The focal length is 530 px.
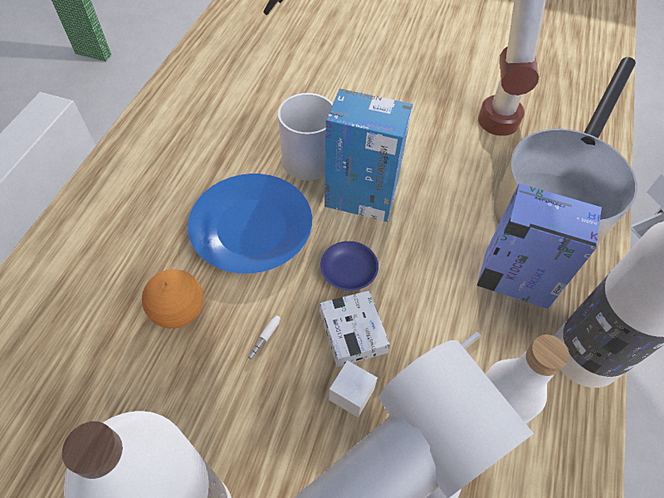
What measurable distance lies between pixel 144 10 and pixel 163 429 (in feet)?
8.826

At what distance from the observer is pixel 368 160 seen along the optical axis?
69.9cm

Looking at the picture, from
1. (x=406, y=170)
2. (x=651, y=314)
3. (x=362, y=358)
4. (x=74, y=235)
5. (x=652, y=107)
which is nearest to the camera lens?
(x=651, y=314)

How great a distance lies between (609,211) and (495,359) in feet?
0.983

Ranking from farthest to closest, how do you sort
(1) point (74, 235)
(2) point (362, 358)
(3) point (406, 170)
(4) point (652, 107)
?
(4) point (652, 107) → (3) point (406, 170) → (1) point (74, 235) → (2) point (362, 358)

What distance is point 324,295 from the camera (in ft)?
2.379

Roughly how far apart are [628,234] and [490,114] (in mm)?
283

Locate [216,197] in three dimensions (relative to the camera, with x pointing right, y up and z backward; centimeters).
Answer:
(-17.4, 7.8, -79.7)

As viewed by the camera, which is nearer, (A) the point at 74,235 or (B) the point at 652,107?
(A) the point at 74,235

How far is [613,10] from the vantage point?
3.638ft

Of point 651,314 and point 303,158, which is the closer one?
point 651,314

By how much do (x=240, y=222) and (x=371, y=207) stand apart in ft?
0.638

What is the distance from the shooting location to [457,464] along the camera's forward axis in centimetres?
31.3

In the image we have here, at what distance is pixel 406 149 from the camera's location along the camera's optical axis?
0.878 meters

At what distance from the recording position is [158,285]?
2.134ft

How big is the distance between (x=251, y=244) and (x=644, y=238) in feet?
1.596

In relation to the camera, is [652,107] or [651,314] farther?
[652,107]

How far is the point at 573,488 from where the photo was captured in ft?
1.962

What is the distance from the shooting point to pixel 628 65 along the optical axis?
81.8 centimetres

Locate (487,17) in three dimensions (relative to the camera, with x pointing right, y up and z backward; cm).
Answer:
(31.8, 47.4, -108.6)

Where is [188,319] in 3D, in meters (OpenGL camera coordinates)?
(-0.179, -0.089, -0.665)

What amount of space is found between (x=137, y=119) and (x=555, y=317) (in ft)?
2.388

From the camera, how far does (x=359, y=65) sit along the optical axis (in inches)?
39.07
